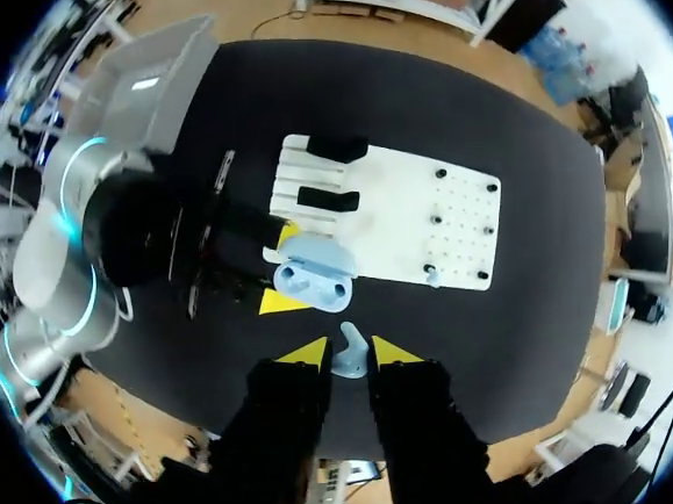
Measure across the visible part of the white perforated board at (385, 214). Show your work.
Actual span ≈ 15.6 cm
Edges: (375, 278), (395, 151)
Apparent span = √((395 - 375)² + (278 - 151)²) = 129 px
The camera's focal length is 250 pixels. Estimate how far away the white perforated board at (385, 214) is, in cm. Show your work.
Depth = focal length × actual span / apparent span = 250 × 15.6 / 129 = 30.2 cm
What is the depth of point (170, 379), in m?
0.273
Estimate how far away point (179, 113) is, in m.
0.243
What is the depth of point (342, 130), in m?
0.284
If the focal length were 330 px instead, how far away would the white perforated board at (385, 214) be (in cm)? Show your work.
Depth = focal length × actual span / apparent span = 330 × 15.6 / 129 = 39.9 cm
